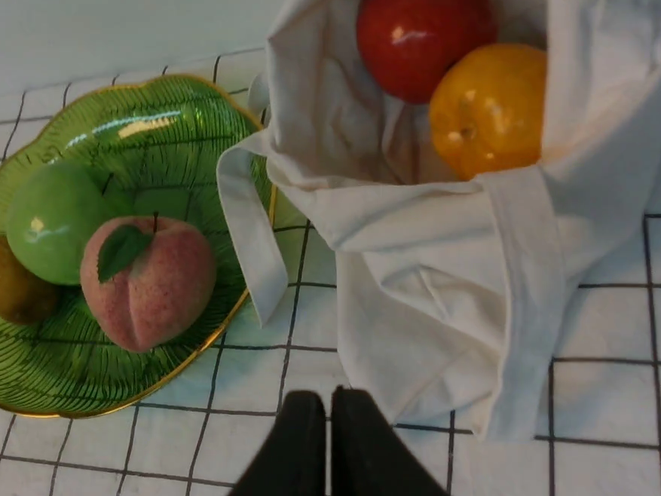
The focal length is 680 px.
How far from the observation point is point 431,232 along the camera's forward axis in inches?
13.38

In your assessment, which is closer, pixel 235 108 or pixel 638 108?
pixel 638 108

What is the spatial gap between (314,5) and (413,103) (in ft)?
0.281

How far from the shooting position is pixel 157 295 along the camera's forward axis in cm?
37.8

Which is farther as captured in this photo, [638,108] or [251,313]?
[251,313]

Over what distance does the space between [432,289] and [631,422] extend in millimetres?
119

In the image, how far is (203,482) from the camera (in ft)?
1.300

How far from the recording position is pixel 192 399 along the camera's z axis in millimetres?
421

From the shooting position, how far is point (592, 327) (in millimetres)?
381

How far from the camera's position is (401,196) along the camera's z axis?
0.340m

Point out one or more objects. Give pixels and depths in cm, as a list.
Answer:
- bag [448,280]: 38.4 cm

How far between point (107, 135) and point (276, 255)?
0.195 metres

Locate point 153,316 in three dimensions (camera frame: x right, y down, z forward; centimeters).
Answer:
(-10.0, 3.9, 38.0)

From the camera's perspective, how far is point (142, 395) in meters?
0.384

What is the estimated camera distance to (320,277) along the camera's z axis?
0.437 metres

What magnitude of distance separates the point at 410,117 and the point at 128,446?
0.275 meters

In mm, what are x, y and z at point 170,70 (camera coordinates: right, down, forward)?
(-129, -143, 546)
